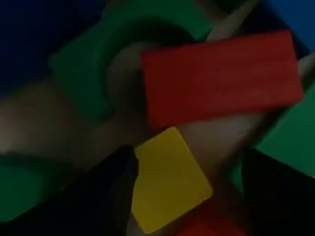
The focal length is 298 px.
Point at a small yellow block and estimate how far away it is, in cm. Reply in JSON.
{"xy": [167, 178], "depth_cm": 10.1}
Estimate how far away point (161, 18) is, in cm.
10.5
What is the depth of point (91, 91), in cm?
10.3
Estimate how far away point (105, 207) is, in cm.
6.9
